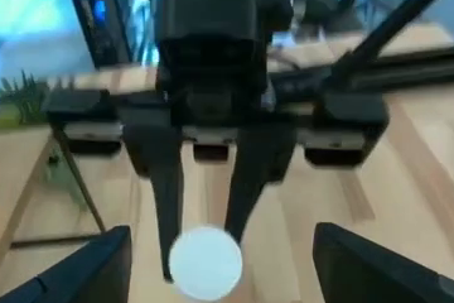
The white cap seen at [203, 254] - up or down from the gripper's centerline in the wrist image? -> down
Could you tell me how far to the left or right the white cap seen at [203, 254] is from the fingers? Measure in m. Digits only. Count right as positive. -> -0.003
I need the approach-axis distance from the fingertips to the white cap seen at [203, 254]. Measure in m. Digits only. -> 0.035
